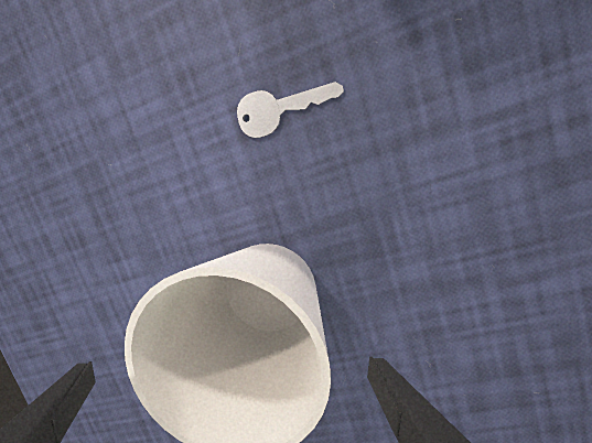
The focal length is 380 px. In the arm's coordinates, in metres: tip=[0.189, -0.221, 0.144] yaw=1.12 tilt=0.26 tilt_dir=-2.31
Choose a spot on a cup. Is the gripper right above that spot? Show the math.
Cup: pixel (233, 354)
Spot straight below the gripper: (274, 289)
Offset right in the image ≈ -0.018 m
Offset up in the image ≈ -0.028 m
Image right, in the arm's axes = (cos(yaw), sin(yaw)) = (cos(1.12), sin(1.12)) = (0.436, 0.900)
Image up, in the arm's axes = (-sin(yaw), cos(yaw)) = (-0.900, 0.436)
Move = offset right * image right + offset up * image up = -0.018 * (0.436, 0.900) + (-0.028) * (-0.900, 0.436) = (0.017, -0.028) m
New position = tip + move = (0.189, -0.221) + (0.017, -0.028) = (0.206, -0.249) m
Length of the move = sqrt(0.017^2 + (-0.028)^2) = 0.033 m
Lined up (within 0.02 m)? 0.033 >= 0.02, so no
